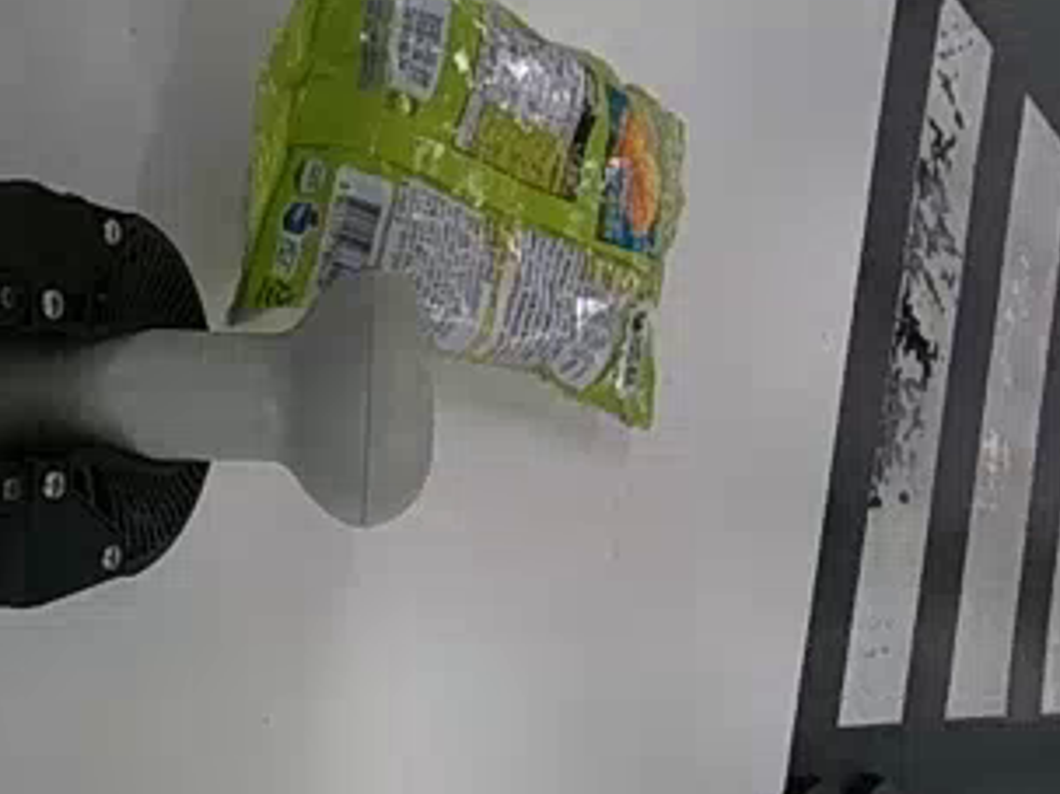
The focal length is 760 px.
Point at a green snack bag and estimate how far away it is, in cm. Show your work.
Location: (470, 166)
Edges: (433, 335), (517, 17)
Span in pixels = √((517 - 433)² + (335 - 17)²) = 329 px
Real span ≈ 12.9 cm
Depth = focal length × real span / span in pixels = 760 × 12.9 / 329 = 29.8 cm
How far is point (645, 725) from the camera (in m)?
0.44
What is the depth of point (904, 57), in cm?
220.1
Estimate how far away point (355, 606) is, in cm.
32.3
